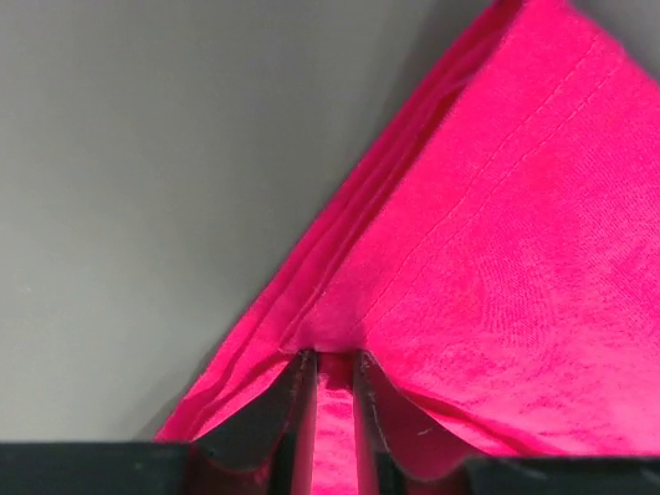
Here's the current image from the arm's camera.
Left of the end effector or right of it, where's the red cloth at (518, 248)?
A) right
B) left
A
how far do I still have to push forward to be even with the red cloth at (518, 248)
0.008 m
